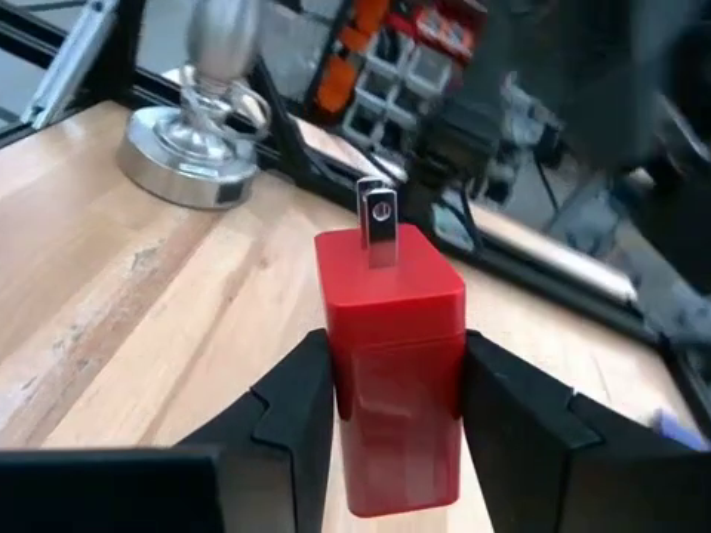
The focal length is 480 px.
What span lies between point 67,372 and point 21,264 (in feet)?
0.30

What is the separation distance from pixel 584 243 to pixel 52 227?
2.89 metres

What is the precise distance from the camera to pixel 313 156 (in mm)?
540

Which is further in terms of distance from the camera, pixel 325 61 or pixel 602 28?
pixel 325 61

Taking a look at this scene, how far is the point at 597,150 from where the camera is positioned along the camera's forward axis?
0.478ft

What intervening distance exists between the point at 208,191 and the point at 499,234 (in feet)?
1.23

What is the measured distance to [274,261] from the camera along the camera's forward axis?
415mm

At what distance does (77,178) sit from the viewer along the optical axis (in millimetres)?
391

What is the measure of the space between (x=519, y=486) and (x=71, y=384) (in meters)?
0.27

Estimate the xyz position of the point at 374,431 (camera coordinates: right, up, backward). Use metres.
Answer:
(0.004, -0.034, -0.097)

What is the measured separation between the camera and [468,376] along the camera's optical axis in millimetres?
93

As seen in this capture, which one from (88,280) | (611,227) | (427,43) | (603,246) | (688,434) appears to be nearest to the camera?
(88,280)

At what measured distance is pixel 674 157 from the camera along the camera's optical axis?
7.71 inches

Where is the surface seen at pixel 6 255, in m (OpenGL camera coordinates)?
(-0.229, 0.007, -0.307)

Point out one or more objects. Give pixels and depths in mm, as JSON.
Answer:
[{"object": "red block", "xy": [388, 369], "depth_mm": 93}]

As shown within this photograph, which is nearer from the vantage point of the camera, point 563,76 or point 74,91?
point 563,76

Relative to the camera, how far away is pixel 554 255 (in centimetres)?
64.8

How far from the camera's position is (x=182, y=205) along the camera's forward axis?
0.42 m
